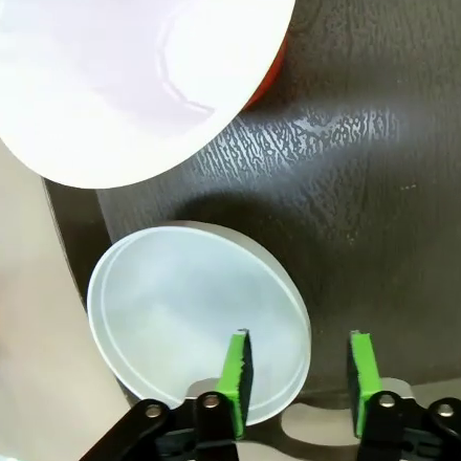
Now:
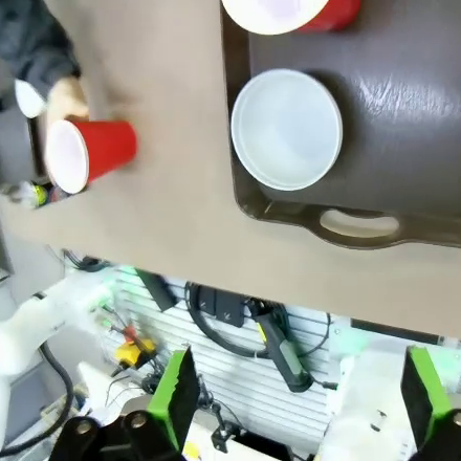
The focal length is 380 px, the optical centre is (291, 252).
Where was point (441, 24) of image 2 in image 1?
[447, 70]
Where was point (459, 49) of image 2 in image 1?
out of view
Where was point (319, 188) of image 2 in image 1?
hidden
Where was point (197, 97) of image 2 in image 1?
[30, 262]
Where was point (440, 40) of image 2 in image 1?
[449, 100]
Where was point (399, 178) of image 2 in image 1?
[398, 346]
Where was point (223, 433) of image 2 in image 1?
out of view
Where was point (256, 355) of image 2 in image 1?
out of view
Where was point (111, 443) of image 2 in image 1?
on the gripper
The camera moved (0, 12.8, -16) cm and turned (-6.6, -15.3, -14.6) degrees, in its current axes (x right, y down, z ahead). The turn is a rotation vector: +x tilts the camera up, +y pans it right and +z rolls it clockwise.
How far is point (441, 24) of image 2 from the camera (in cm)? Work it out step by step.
Same point in image 1: (447, 70)
Lens distortion: too large to triangulate
Estimated depth ~ 28.2 cm
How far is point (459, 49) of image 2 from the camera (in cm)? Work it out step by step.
Same point in image 1: out of view, so can't triangulate
Estimated depth ~ 28.5 cm
